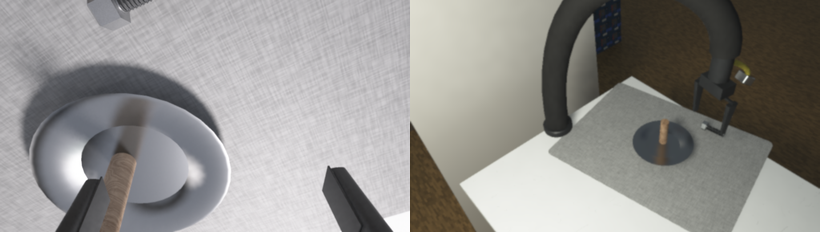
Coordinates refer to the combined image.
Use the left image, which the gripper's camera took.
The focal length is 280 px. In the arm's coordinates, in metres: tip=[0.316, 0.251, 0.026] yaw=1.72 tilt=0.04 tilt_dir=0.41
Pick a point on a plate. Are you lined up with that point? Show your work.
Plate: at (159, 149)
Going straight down, the gripper lands at: (207, 75)
Error right in the image ~ -0.048 m
Error up in the image ~ -0.068 m
Image right, in the arm's axes = (cos(yaw), sin(yaw)) = (cos(1.72), sin(1.72)) = (-0.149, 0.989)
Image up, in the arm's axes = (-sin(yaw), cos(yaw)) = (-0.989, -0.149)
Move = error right * image right + error up * image up = -0.048 * (-0.149, 0.989) + (-0.068) * (-0.989, -0.149) = (0.074, -0.037) m
New position = tip + move = (0.316, 0.251) + (0.074, -0.037) = (0.390, 0.214) m
Distance to move = sqrt(0.074**2 + (-0.037)**2) = 0.083 m
Lined up (within 0.02 m)? 0.083 >= 0.02, so no
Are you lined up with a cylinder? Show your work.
Cylinder: at (117, 189)
Going straight down, the gripper lands at: (207, 75)
Error right in the image ~ -0.076 m
Error up in the image ~ -0.071 m
Image right, in the arm's axes = (cos(yaw), sin(yaw)) = (cos(1.72), sin(1.72)) = (-0.149, 0.989)
Image up, in the arm's axes = (-sin(yaw), cos(yaw)) = (-0.989, -0.149)
Move = error right * image right + error up * image up = -0.076 * (-0.149, 0.989) + (-0.071) * (-0.989, -0.149) = (0.082, -0.065) m
New position = tip + move = (0.316, 0.251) + (0.082, -0.065) = (0.398, 0.186) m
Distance to move = sqrt(0.082**2 + (-0.065)**2) = 0.105 m
Lined up (within 0.02 m)? 0.105 >= 0.02, so no
